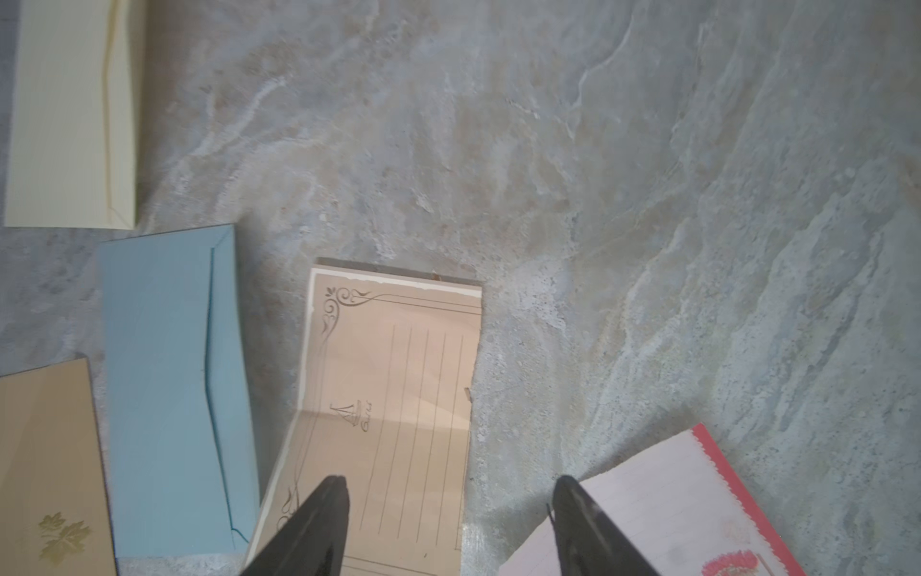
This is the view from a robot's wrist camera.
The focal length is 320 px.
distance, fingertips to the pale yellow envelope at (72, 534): 13.2 inches
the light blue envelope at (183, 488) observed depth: 9.3 inches
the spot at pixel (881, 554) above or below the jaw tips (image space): below
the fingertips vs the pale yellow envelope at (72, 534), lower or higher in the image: higher
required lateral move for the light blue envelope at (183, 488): left
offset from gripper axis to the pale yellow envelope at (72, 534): 11.1 inches to the left, 6.4 inches down
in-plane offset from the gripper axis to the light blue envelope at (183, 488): 7.6 inches to the left, 5.1 inches down
